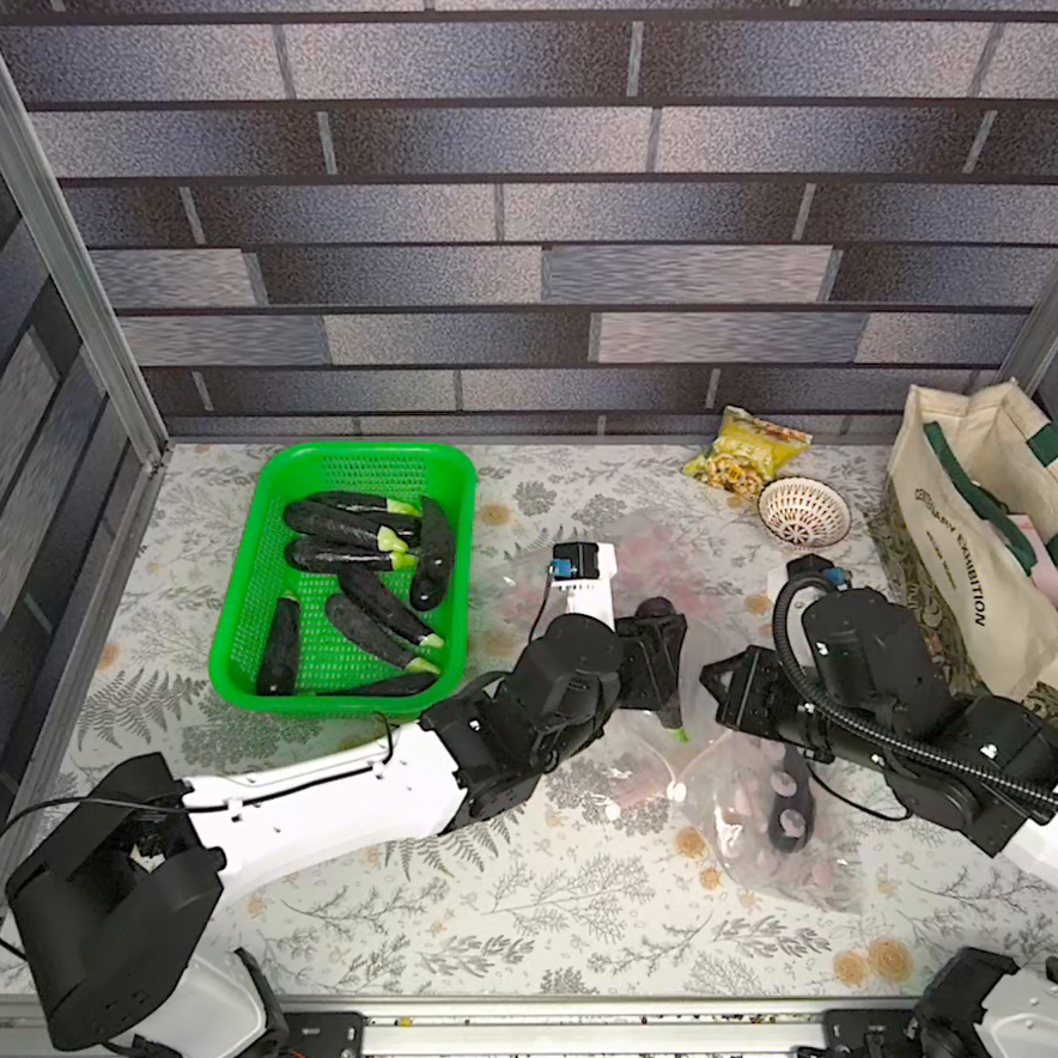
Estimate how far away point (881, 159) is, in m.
0.964
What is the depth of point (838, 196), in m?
1.001
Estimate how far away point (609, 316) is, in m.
1.125
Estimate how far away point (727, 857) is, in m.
0.783
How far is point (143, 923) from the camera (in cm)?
42.7
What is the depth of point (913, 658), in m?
0.546
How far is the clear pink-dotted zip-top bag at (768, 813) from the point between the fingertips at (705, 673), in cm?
19.7
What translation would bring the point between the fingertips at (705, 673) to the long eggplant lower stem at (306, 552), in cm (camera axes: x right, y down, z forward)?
-42.3, -9.5, 30.2
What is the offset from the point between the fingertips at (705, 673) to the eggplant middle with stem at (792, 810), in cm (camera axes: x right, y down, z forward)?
10.3, 14.9, 8.7
